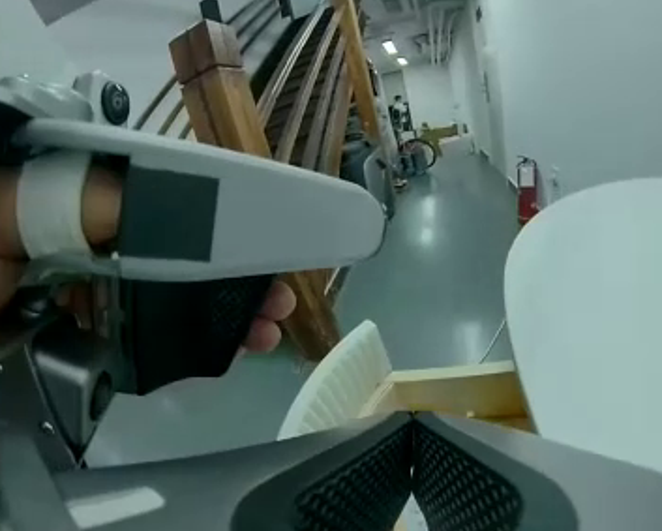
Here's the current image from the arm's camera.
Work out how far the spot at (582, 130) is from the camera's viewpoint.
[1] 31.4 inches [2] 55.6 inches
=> 1
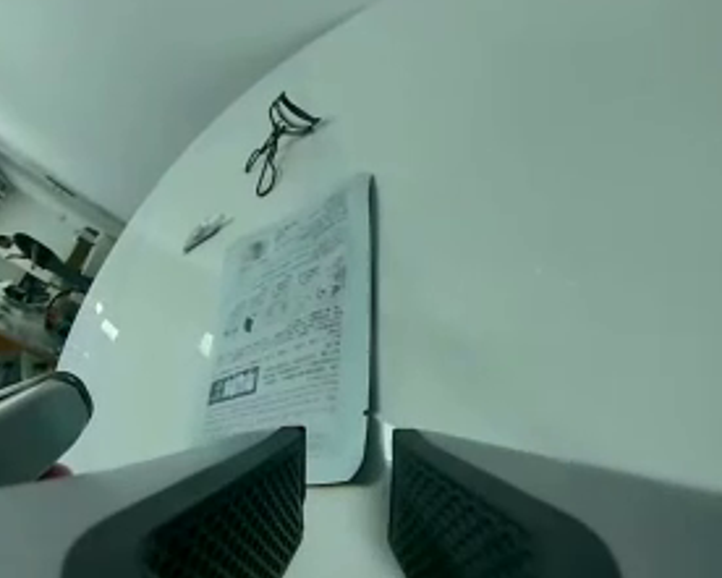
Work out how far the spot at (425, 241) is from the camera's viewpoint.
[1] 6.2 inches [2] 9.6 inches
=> 1
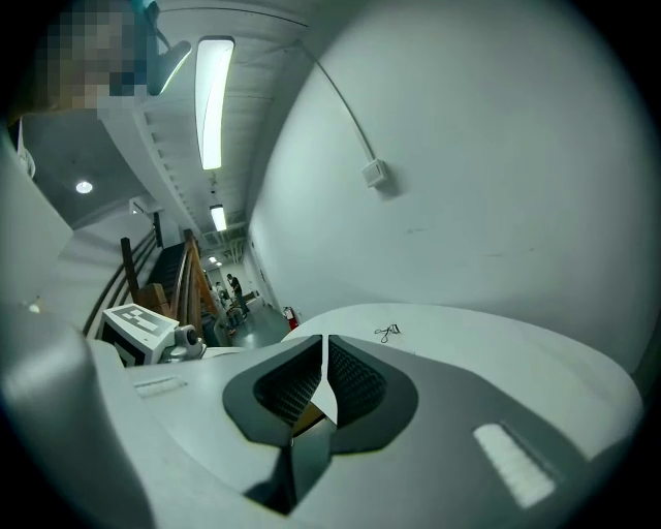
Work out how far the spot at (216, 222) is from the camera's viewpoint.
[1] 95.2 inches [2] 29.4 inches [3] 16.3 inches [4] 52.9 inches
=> 1
